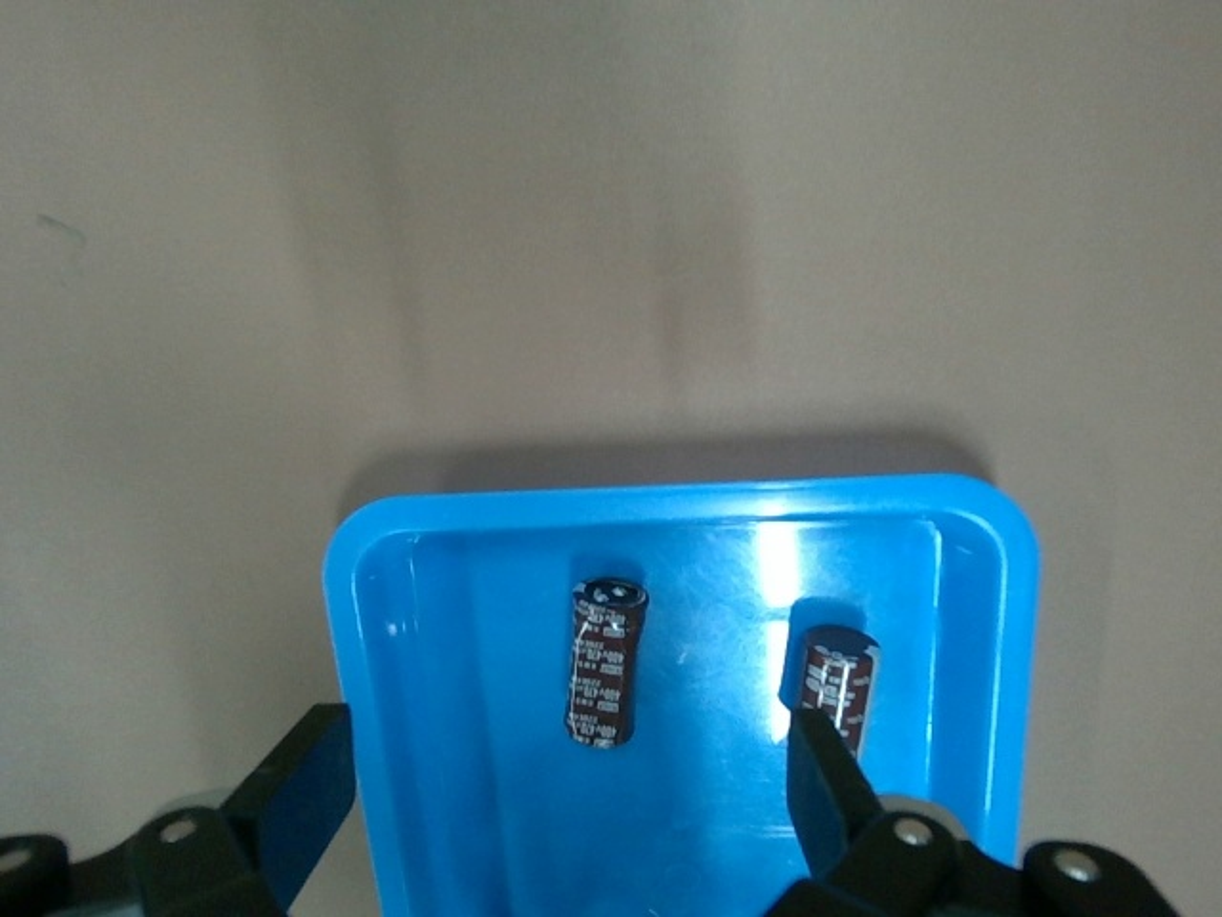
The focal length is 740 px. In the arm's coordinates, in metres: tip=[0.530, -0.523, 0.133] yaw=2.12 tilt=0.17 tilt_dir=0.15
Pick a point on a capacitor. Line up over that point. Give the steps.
Capacitor: pixel (608, 606)
Spot straight below the gripper: (614, 537)
Error right in the picture ≈ 0.000 m
Error up in the picture ≈ -0.017 m
Picture right, in the arm's axes = (cos(yaw), sin(yaw)) = (cos(2.12), sin(2.12)) = (-0.522, 0.853)
Picture up, in the arm's axes = (-sin(yaw), cos(yaw)) = (-0.853, -0.522)
Move = error right * picture right + error up * picture up = 0.000 * (-0.522, 0.853) + (-0.017) * (-0.853, -0.522) = (0.015, 0.009) m
Target = tip + move = (0.530, -0.523) + (0.015, 0.009) = (0.545, -0.514) m
Distance to move = sqrt(0.015^2 + 0.009^2) = 0.017 m
Lined up already (within 0.02 m)? 0.017 < 0.02, so yes
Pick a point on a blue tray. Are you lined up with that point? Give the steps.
Blue tray: pixel (499, 816)
Spot straight below the gripper: (614, 537)
Error right in the picture ≈ -0.054 m
Error up in the picture ≈ -0.134 m
Picture right, in the arm's axes = (cos(yaw), sin(yaw)) = (cos(2.12), sin(2.12)) = (-0.522, 0.853)
Picture up, in the arm's axes = (-sin(yaw), cos(yaw)) = (-0.853, -0.522)
Move = error right * picture right + error up * picture up = -0.054 * (-0.522, 0.853) + (-0.134) * (-0.853, -0.522) = (0.142, 0.024) m
Target = tip + move = (0.530, -0.523) + (0.142, 0.024) = (0.672, -0.499) m
Distance to move = sqrt(0.142^2 + 0.024^2) = 0.144 m
Lined up (within 0.02 m)? 0.144 >= 0.02, so no
